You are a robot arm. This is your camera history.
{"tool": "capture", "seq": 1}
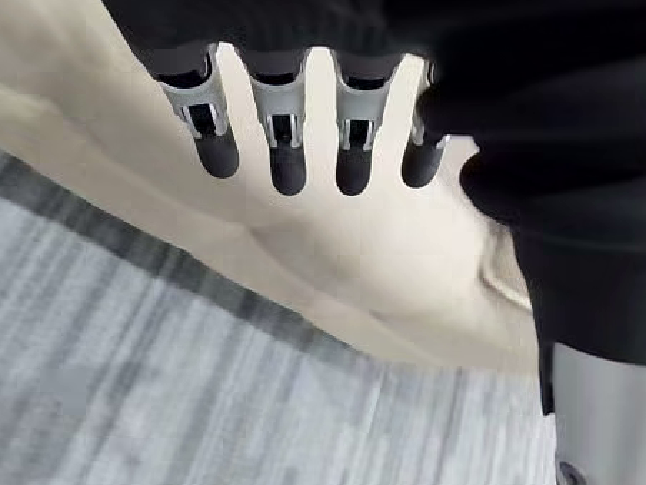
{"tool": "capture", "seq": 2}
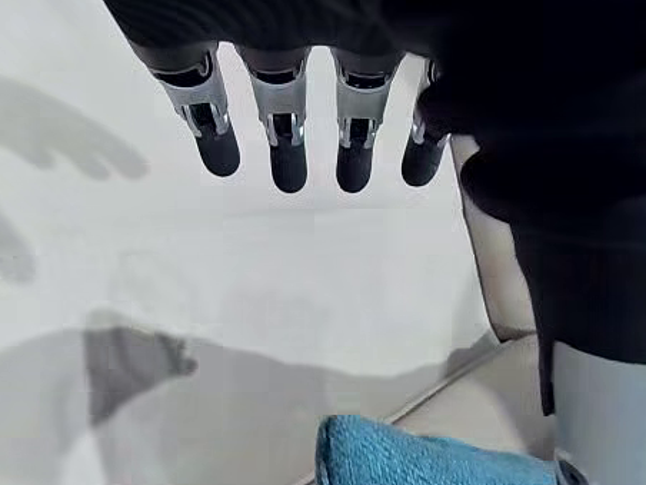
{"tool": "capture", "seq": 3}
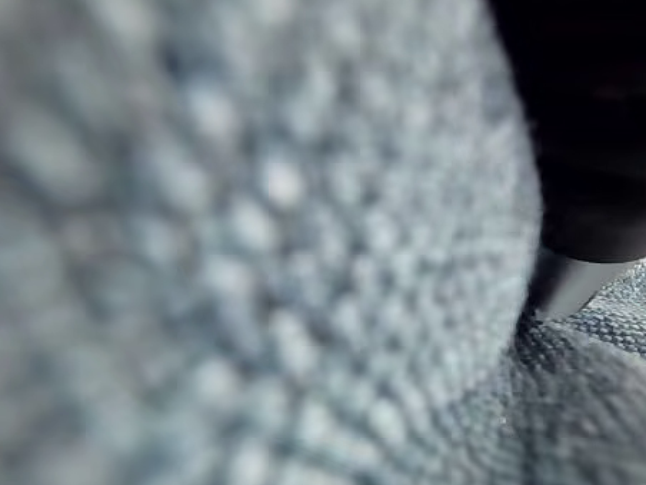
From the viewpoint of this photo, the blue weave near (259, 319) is 54 mm away.
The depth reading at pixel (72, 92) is 46 mm.
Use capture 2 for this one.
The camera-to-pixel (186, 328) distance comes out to 285 mm.
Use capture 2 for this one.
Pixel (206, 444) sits 278 mm from the camera.
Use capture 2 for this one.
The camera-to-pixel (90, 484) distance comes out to 235 mm.
